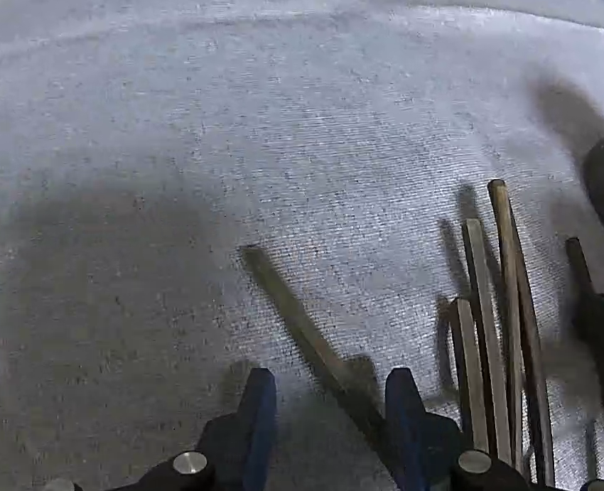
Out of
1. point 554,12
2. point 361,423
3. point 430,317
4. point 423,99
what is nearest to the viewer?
point 361,423

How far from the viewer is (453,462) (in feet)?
0.24

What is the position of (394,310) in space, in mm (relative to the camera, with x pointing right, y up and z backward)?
(32, -22, -149)

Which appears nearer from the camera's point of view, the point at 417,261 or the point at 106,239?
the point at 106,239

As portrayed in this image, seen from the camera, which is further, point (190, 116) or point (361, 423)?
point (190, 116)

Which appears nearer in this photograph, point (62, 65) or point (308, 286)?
point (308, 286)

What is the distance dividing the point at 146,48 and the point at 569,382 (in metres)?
0.24

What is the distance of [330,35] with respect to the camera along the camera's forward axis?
0.678 ft

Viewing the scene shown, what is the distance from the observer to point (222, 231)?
5.85 inches

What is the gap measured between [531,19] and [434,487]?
0.34 m

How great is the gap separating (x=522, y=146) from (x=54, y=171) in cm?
21.6

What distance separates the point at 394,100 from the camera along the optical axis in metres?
0.19

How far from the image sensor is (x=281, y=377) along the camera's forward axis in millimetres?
131

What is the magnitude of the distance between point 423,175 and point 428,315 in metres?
0.06

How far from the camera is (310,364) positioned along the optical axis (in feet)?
0.44

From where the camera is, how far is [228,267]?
0.14m

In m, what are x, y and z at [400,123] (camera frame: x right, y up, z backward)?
(0.044, 0.055, -0.188)

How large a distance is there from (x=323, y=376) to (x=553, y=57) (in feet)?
0.92

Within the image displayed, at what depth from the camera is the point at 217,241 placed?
0.482 feet

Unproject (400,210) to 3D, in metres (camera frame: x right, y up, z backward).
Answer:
(0.038, 0.014, -0.167)

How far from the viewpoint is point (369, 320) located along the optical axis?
5.71 inches

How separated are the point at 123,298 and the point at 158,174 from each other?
0.05m

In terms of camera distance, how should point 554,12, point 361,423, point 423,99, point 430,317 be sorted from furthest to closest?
point 554,12, point 423,99, point 430,317, point 361,423
